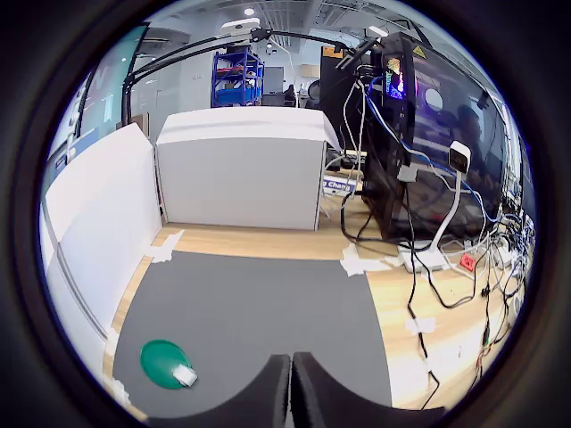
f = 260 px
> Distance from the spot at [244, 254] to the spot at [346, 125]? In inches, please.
13.7
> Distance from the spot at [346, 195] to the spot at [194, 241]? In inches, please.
14.2
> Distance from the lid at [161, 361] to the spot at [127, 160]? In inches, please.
13.1
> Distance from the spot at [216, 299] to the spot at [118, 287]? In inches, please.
7.4
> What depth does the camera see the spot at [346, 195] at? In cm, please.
59.1
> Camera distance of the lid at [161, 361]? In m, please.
0.224
